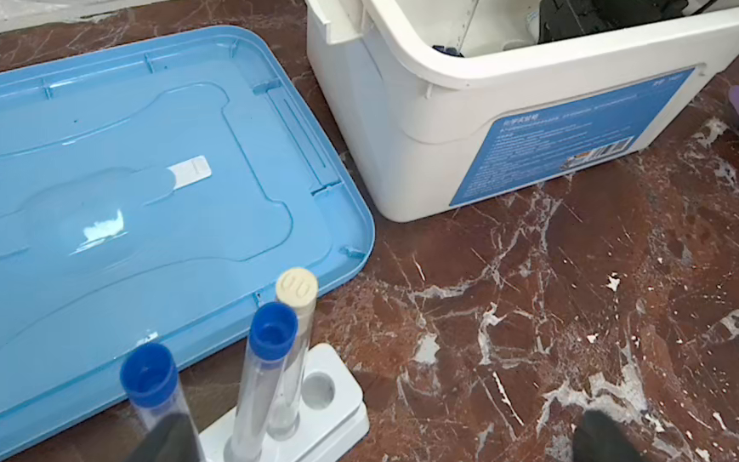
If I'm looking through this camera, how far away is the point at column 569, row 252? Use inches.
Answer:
17.5
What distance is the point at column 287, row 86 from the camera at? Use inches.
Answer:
18.2
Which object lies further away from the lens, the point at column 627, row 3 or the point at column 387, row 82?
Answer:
point at column 627, row 3
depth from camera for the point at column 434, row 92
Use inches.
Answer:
11.5
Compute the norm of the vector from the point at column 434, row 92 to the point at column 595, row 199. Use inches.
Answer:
9.5
